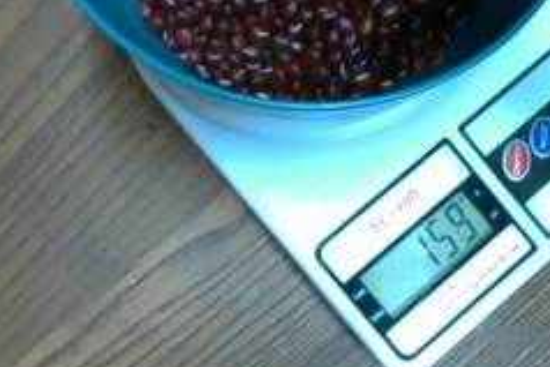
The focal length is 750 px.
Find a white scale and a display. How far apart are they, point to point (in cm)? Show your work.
White scale: at (421, 197), depth ≈ 28.5 cm
Display: at (442, 243), depth ≈ 28.5 cm
Difference across the image ≈ 1.9 cm
Depth difference = 28.5 - 28.5 = 0.0 cm
Distance = √(difference across the image² + depth difference²) = √(1.9² + 0.0²) = 1.9 cm
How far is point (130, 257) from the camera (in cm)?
29.6
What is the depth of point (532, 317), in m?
0.300
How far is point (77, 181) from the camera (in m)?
0.300
